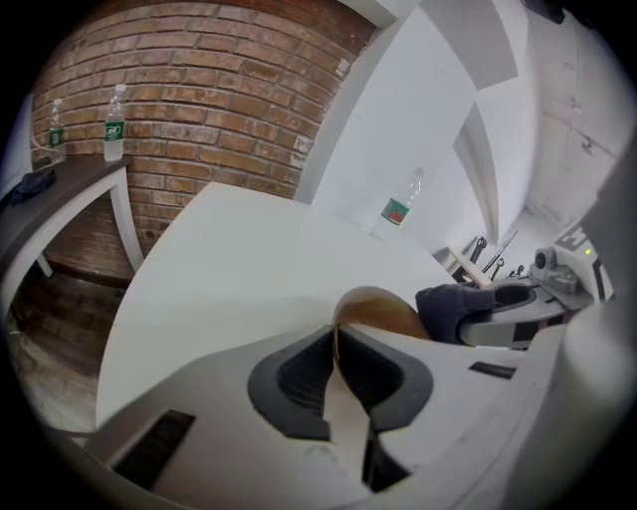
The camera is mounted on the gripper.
> Is the surface at column 322, row 292 or the surface at column 426, row 321 the nearer one? Return JSON.
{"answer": "surface at column 426, row 321"}
> Is the surface at column 345, row 246 or the surface at column 326, row 125 the nearer one? Return JSON.
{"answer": "surface at column 345, row 246"}
> Is the surface at column 284, row 246 or the surface at column 406, row 172 the nearer one? Return JSON.
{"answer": "surface at column 284, row 246"}
> Quick one: depth of the surface at column 249, row 236? [millimetres] A rough figure will do. Return JSON.
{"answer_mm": 198}
> Give an estimate of the distance between the surface at column 249, row 236 and the surface at column 406, row 172. [millimetres] A rough figure will do. Return JSON.
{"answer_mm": 484}
> Estimate, in the real 3D scene, the distance from the surface at column 326, row 125 to the surface at column 284, row 246. [millimetres] A rough figure will do. Return JSON.
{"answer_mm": 423}
> Distance from the surface at column 426, row 321 to the surface at column 322, row 292? [millimetres] A rough figure will do. Return JSON.
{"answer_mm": 119}
